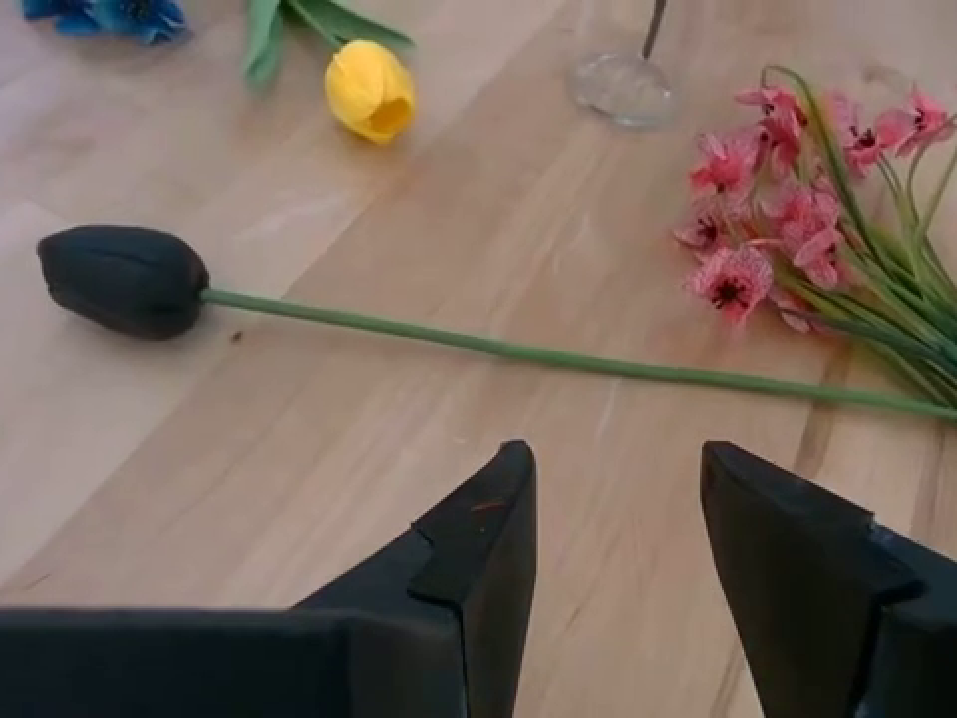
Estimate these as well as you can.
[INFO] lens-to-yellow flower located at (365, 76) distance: 24.2cm
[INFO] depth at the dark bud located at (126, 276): 19.0cm
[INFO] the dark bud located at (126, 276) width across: 3.1cm
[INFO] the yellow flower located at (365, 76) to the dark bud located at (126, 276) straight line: 11.2cm
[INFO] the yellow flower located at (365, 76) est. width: 3.9cm
